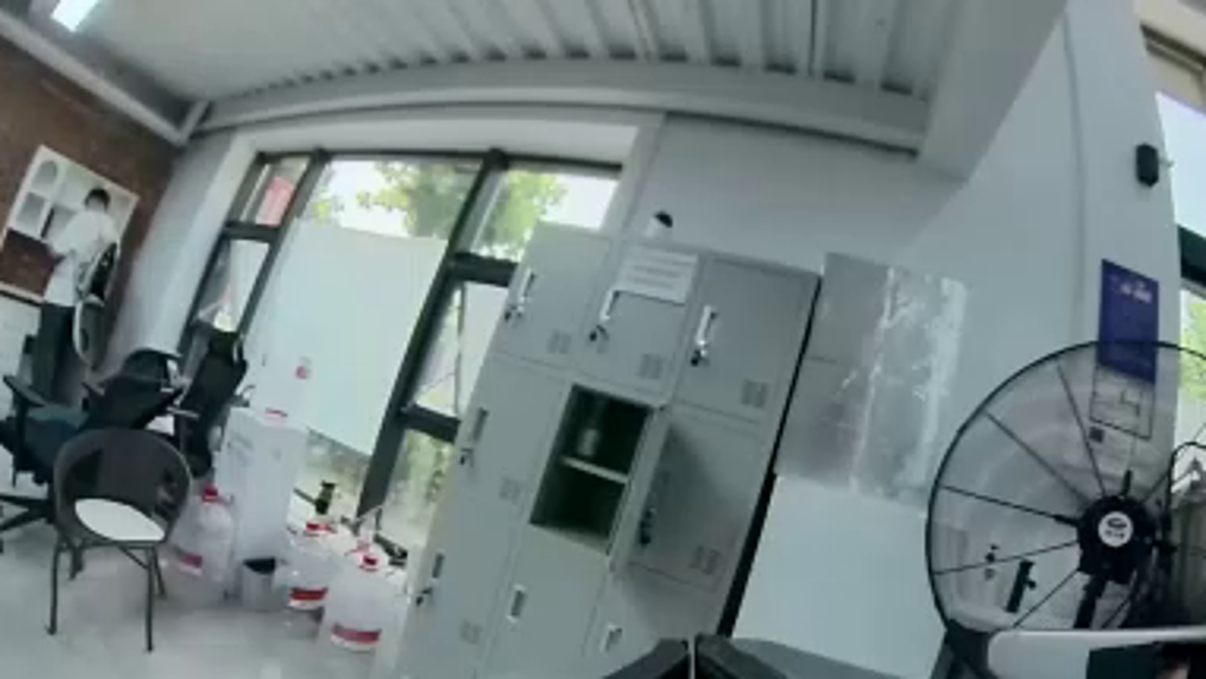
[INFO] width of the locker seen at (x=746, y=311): 29 cm.
